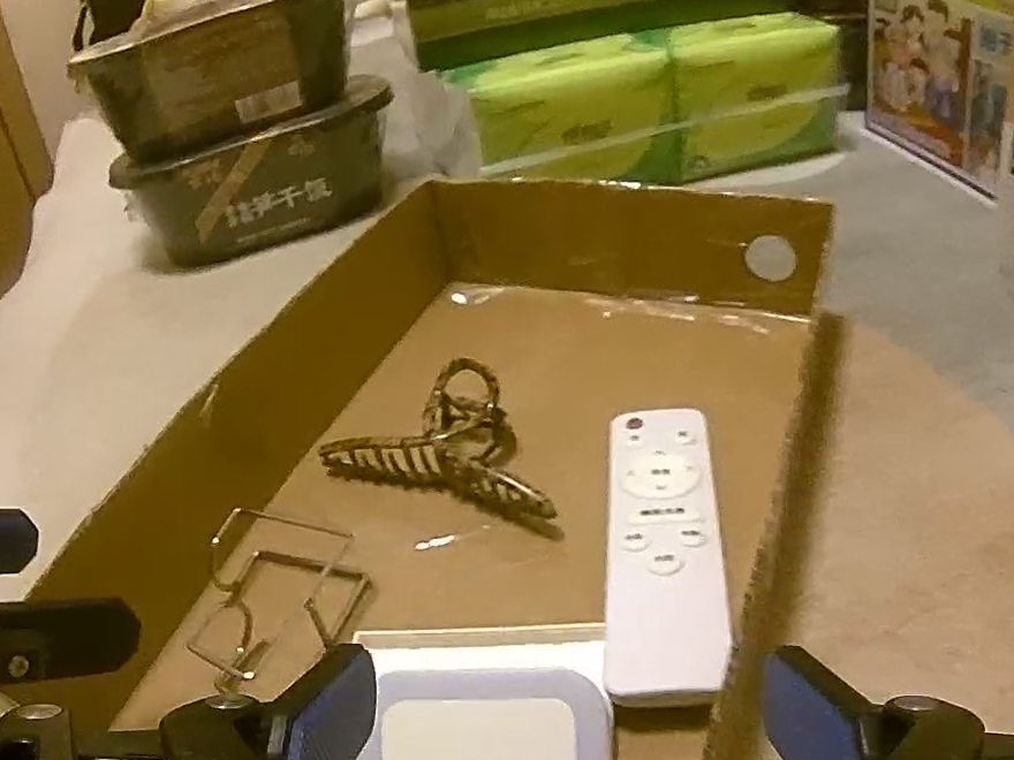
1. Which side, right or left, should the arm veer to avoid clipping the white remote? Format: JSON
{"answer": "left"}
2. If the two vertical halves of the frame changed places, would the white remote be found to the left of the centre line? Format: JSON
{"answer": "yes"}
